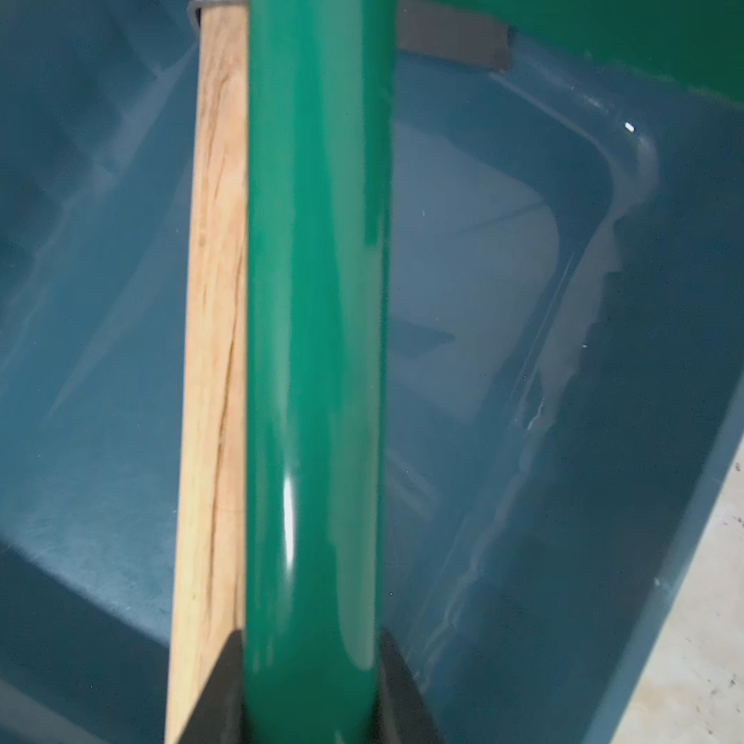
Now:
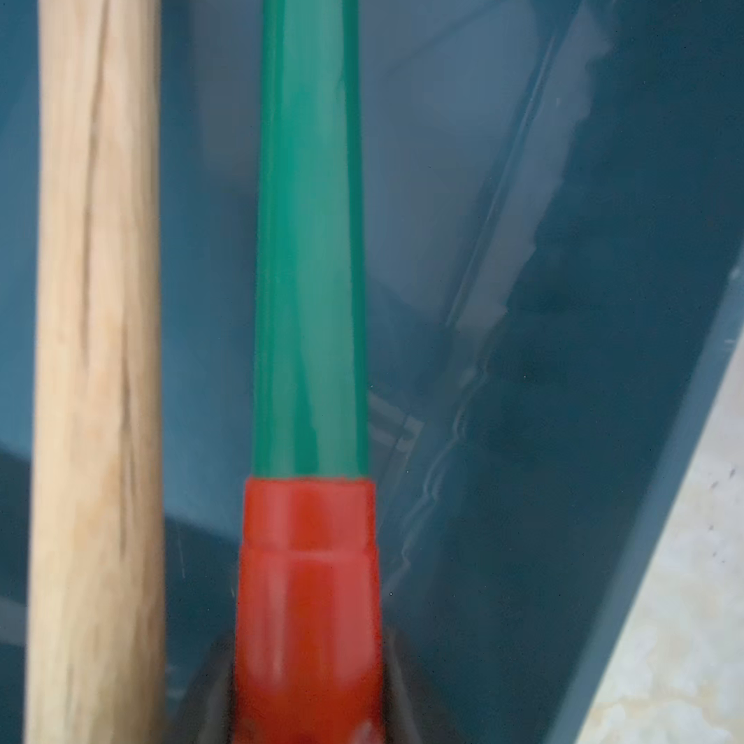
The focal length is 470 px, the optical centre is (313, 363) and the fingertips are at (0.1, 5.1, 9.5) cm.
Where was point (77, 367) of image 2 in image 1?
[204, 619]
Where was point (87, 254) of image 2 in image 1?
[213, 535]
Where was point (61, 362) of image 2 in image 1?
[193, 614]
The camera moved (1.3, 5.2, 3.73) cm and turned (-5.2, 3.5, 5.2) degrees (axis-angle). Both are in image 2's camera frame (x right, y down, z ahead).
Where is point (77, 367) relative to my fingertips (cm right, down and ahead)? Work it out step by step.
In image 1: (204, 619)
Lens distortion: small, but non-square pixels can throw off triangulation
Depth ≈ 8.2 cm
Right of the camera = (x − centre x) × depth / focal length = (77 − 313) × 8.2 / 470 = -4.1 cm
Down from the camera = (y − centre y) × depth / focal length = (367 − 363) × 8.2 / 470 = 0.1 cm
Offset = (right, down, depth) − fingertips = (-4.1, 0.1, 8.2) − (0.1, 5.1, 9.5) = (-4.2, -5.0, -1.3) cm
Between the fingers? no
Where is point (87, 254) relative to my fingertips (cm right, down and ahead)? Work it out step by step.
In image 1: (213, 535)
Lens distortion: small, but non-square pixels can throw off triangulation
Depth ≈ 8.4 cm
Right of the camera ≈ -4.1 cm
Down from the camera ≈ -1.8 cm
Offset = (right, down, depth) − fingertips = (-4.1, -1.8, 8.4) − (0.1, 5.1, 9.5) = (-4.2, -6.9, -1.1) cm
Between the fingers? no
